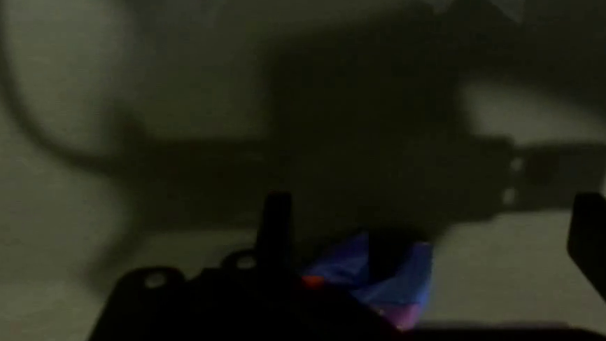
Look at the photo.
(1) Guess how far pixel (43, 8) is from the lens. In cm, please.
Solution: Approx. 14.6 cm.
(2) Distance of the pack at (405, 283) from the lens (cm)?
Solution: Approx. 17.6 cm.
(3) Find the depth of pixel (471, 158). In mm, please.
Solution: Approx. 175 mm.
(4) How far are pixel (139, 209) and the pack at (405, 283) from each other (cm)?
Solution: Approx. 9.6 cm.
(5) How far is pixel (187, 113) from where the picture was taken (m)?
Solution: Approx. 0.164 m.
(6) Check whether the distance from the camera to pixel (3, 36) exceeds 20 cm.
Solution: No.
